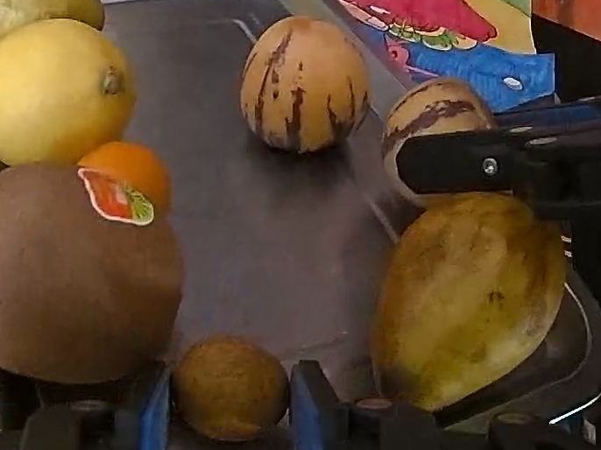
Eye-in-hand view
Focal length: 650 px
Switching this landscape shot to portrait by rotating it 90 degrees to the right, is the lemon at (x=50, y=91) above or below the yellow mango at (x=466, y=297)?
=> Above.
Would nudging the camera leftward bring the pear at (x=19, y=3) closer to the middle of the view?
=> Yes.
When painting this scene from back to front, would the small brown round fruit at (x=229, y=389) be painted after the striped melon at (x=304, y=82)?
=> Yes.
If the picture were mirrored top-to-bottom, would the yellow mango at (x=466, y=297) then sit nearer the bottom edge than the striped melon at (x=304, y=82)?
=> No.
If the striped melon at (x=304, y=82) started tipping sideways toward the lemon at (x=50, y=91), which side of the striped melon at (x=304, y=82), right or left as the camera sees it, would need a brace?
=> Left.
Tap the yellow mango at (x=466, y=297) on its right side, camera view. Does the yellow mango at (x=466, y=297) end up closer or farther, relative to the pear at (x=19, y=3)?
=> Closer.
